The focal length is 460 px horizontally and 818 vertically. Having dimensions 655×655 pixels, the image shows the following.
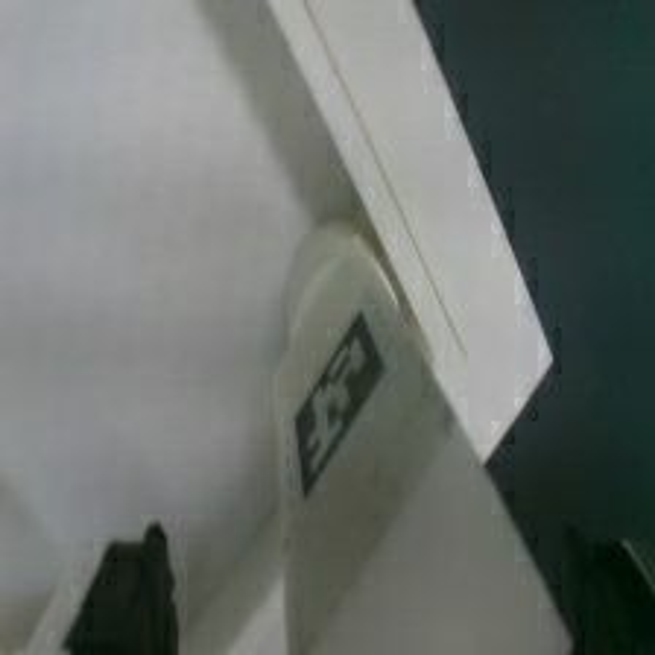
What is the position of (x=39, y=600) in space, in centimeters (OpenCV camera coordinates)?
(-10.2, 5.5, 16.1)

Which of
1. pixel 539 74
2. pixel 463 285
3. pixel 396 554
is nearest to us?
pixel 396 554

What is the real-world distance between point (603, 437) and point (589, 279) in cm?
3.9

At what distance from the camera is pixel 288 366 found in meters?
0.11

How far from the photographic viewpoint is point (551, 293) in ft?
0.55

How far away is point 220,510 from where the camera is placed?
163mm

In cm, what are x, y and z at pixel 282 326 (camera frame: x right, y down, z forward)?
(-1.7, 0.1, 15.4)

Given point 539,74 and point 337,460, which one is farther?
point 539,74

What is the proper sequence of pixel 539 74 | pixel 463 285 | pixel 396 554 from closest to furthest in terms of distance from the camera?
pixel 396 554 → pixel 463 285 → pixel 539 74

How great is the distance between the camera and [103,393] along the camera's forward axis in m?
0.15

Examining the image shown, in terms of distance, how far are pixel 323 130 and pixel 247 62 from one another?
0.03 metres

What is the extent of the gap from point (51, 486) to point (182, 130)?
0.08 m

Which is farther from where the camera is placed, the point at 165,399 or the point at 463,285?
the point at 165,399

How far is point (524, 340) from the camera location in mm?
138

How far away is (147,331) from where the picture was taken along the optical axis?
0.488ft

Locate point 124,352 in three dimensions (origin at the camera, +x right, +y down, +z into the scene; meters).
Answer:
(-0.067, 0.005, 0.149)

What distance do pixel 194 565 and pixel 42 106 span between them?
0.10 meters

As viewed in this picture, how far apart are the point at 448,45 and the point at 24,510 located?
0.16 metres

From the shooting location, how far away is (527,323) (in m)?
0.14

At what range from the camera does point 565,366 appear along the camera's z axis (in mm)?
174

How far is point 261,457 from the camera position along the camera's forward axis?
16.1cm

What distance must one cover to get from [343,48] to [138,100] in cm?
6.3

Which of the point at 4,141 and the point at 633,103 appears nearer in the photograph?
the point at 4,141
